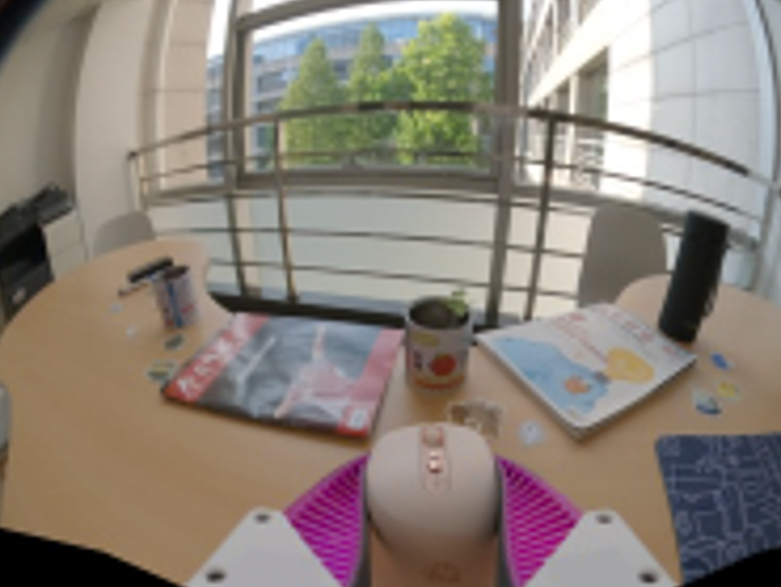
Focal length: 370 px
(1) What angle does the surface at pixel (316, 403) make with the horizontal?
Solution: 2 deg.
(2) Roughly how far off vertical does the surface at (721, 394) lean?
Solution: 90 deg.
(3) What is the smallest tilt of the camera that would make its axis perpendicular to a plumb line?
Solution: 26 deg.
